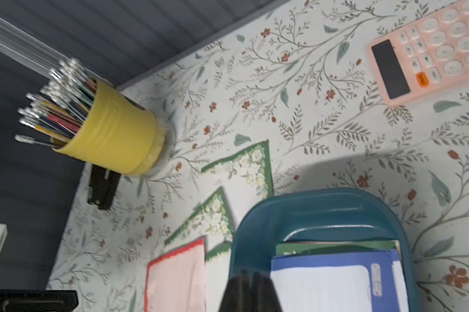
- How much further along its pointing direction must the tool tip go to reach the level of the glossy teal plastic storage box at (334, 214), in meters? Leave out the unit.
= 0.168
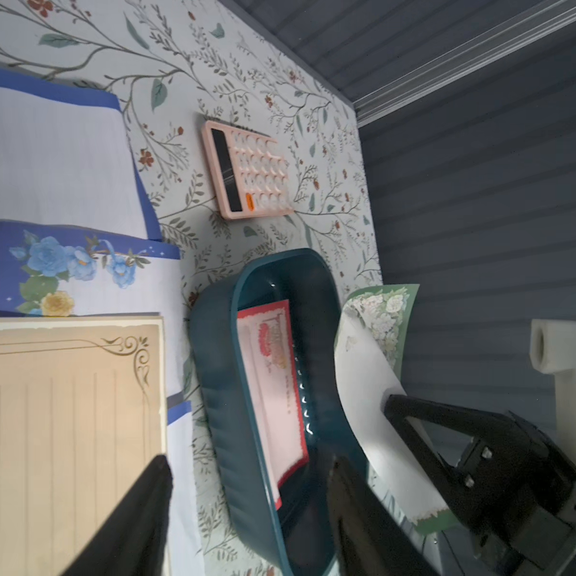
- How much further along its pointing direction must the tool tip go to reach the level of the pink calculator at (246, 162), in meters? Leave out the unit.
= 0.287
